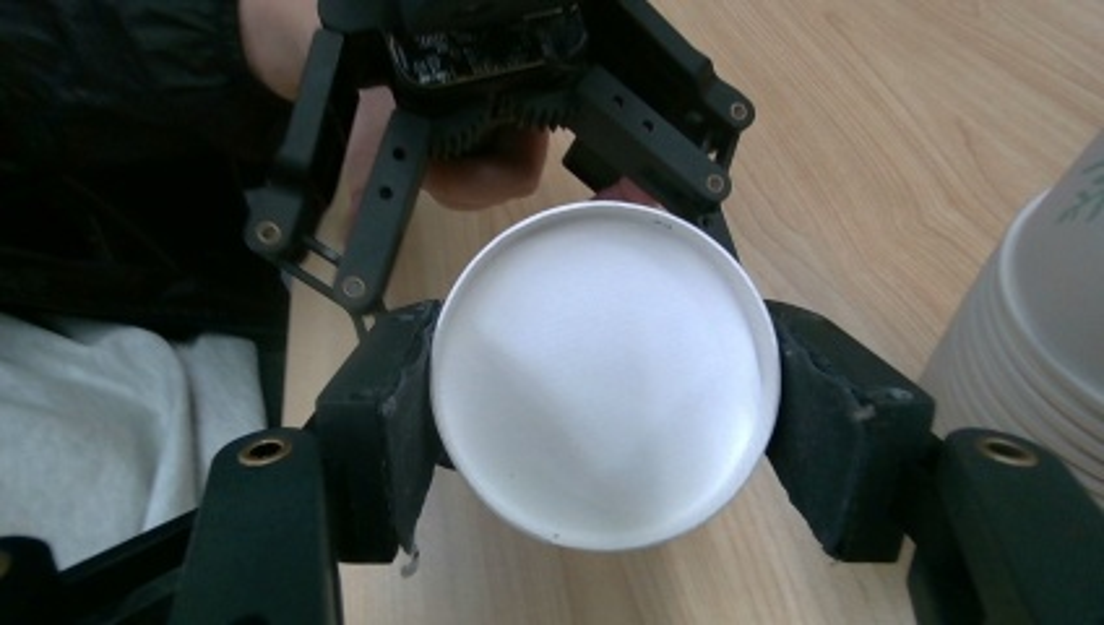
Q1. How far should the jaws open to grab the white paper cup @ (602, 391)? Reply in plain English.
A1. Maybe 5.2 cm.

